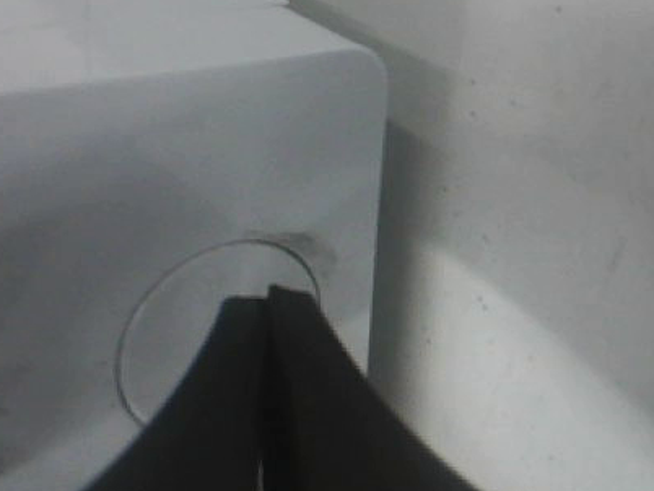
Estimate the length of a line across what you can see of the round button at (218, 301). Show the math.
Actual span ≈ 3.3 cm
Edges: (118, 376), (288, 250)
Span in pixels = √((288 − 118)² + (376 − 250)²) = 212 px
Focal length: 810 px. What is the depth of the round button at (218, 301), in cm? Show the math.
Distance from the camera = focal length × actual span ÷ span in pixels = 810 × 3.3 ÷ 212 = 12.6 cm
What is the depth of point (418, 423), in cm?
16.8
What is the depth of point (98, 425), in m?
0.128
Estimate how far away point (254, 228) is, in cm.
13.0
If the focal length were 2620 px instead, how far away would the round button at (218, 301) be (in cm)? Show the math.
Distance from the camera = focal length × actual span ÷ span in pixels = 2620 × 3.3 ÷ 212 = 40.8 cm
